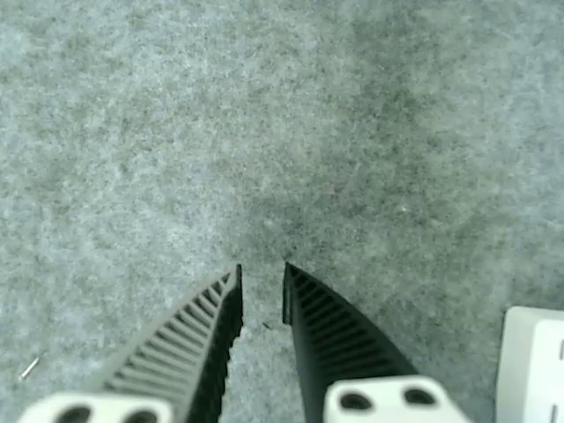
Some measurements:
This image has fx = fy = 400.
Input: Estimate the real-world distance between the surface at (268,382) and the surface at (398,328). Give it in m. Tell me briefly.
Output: Around 0.052 m, point to point.
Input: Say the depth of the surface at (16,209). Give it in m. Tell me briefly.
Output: Approximately 0.143 m.
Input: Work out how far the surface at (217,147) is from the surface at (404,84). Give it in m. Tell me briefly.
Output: About 0.074 m apart.
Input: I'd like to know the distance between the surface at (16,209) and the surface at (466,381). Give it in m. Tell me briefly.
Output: Around 0.177 m.
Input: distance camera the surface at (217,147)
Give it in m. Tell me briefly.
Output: Maybe 0.147 m.
